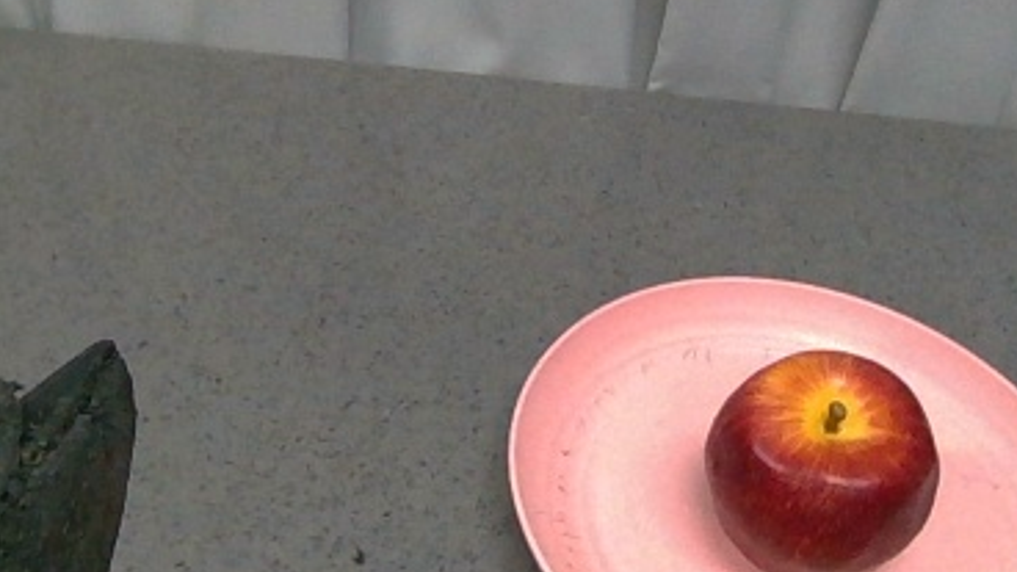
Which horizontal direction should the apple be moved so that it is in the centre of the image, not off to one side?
Left.
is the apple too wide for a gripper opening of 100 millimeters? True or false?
False.
